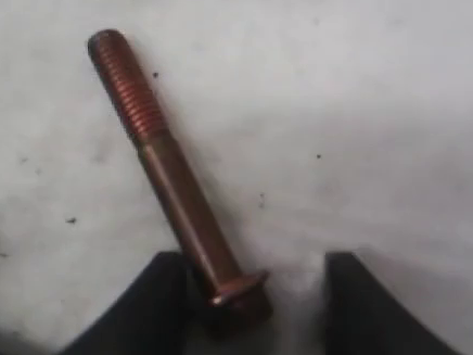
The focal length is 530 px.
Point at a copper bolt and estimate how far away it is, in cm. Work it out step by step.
Pixel: (173, 175)
Opposite edges: (123, 35), (245, 327)
Size in the image = √((245 - 123)² + (327 - 35)²) = 316 px
Real size ≈ 7.1 cm
Distance from the camera = focal length × real size / size in the image = 530 × 7.1 / 316 = 11.9 cm
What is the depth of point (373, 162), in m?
0.129
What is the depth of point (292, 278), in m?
0.126
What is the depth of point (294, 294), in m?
0.125
